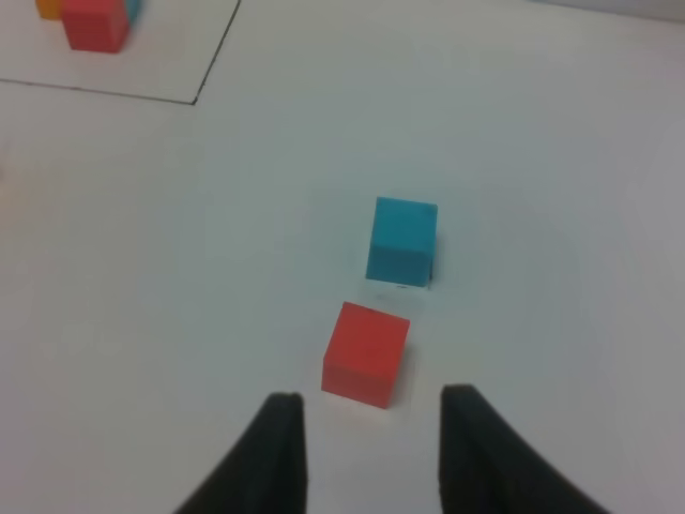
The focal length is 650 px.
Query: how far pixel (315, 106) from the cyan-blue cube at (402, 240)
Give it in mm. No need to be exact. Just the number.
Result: 186
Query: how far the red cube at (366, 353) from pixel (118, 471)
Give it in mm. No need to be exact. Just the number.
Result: 145
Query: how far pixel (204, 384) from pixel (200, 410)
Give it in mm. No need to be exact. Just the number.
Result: 16
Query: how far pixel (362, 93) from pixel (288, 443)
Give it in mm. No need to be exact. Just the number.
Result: 492
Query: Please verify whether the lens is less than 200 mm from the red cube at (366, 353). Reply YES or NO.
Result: NO
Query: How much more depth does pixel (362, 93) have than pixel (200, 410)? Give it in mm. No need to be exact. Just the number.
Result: 186
